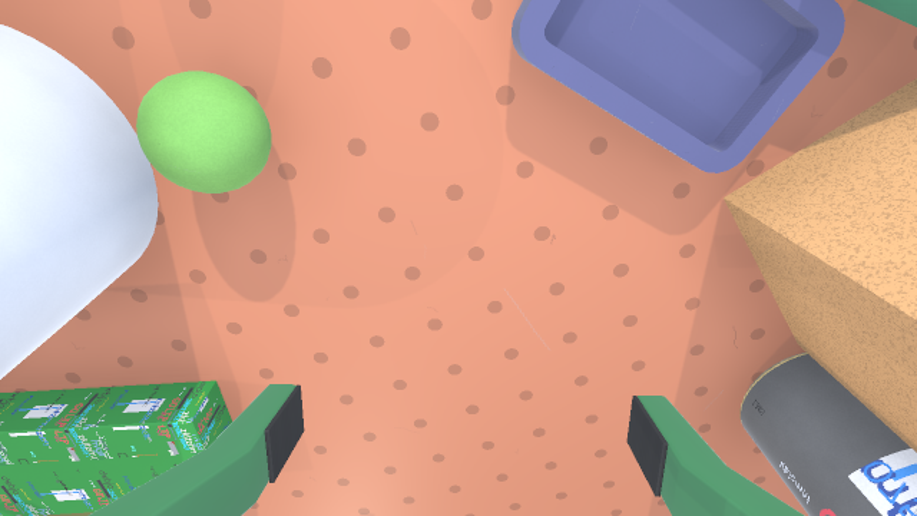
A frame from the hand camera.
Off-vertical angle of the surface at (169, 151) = 81°
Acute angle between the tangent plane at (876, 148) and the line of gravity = 0°
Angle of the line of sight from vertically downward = 28°
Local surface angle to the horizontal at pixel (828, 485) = 90°
